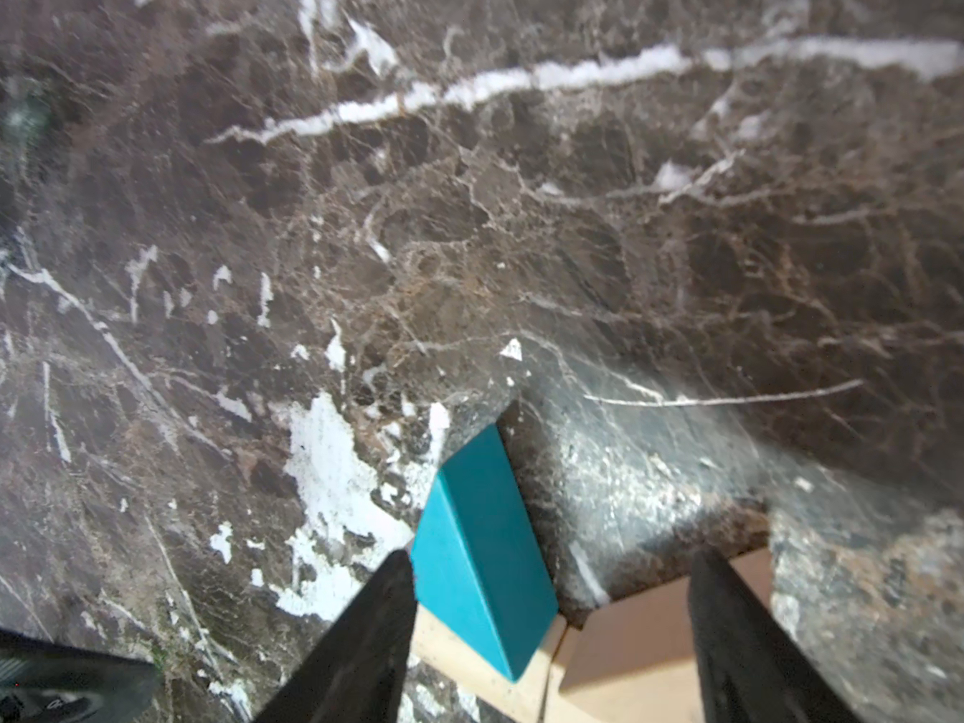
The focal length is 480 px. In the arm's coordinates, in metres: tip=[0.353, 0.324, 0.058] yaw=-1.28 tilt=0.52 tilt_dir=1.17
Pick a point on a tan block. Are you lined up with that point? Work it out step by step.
Tan block: at (633, 665)
Going straight down, the gripper lands at: (618, 475)
Gap right in the image ≈ 0.012 m
Gap up in the image ≈ -0.031 m
Image right, in the arm's axes = (cos(yaw), sin(yaw)) = (cos(-1.28), sin(-1.28)) = (0.287, -0.958)
Image up, in the arm's axes = (-sin(yaw), cos(yaw)) = (0.958, 0.287)
Move = gap right × image right + gap up × image up = 0.012 × (0.287, -0.958) + (-0.031) × (0.958, 0.287) = (-0.026, -0.020) m
New position = tip + move = (0.353, 0.324) + (-0.026, -0.020) = (0.327, 0.304) m
Distance to move = √((-0.026)² + (-0.020)²) = 0.033 m
Lined up (within 0.02 m)? 0.033 ≥ 0.02, so no
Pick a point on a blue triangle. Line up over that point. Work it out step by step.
Blue triangle: at (485, 584)
Going straight down, the gripper lands at: (618, 475)
Gap right in the image ≈ -0.027 m
Gap up in the image ≈ -0.021 m
Image right, in the arm's axes = (cos(yaw), sin(yaw)) = (cos(-1.28), sin(-1.28)) = (0.287, -0.958)
Image up, in the arm's axes = (-sin(yaw), cos(yaw)) = (0.958, 0.287)
Move = gap right × image right + gap up × image up = -0.027 × (0.287, -0.958) + (-0.021) × (0.958, 0.287) = (-0.028, 0.020) m
New position = tip + move = (0.353, 0.324) + (-0.028, 0.020) = (0.325, 0.344) m
Distance to move = √((-0.028)² + 0.020²) = 0.034 m
Lined up to begin with (within 0.02 m)? 0.034 ≥ 0.02, so no
